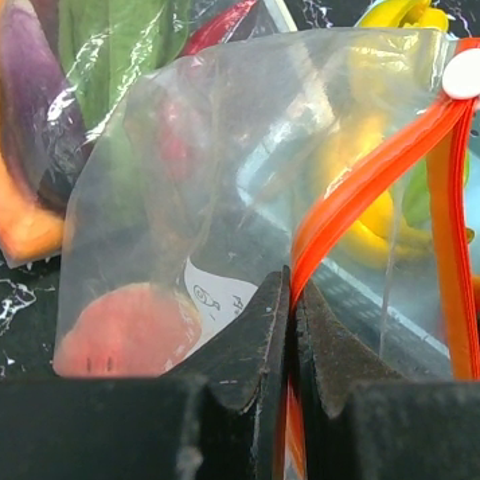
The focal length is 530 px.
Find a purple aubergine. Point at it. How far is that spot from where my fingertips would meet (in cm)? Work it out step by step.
Where the fingertips would meet: at (291, 286), depth ≈ 14.9 cm
Purple aubergine: at (43, 135), depth ≈ 32.4 cm
Ahead = object depth - fingertip depth = 32.4 - 14.9 = 17.5 cm
Right of the fingertips ≈ -15.6 cm
Down from the fingertips ≈ -7.1 cm
Distance = √(ahead² + right² + down²) = √(17.5² + (-15.6)² + (-7.1)²) = 24.5 cm
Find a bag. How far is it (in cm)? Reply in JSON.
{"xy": [34, 32], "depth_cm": 34.2}
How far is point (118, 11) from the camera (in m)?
0.360
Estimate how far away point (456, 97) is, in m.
0.150
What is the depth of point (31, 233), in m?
0.322
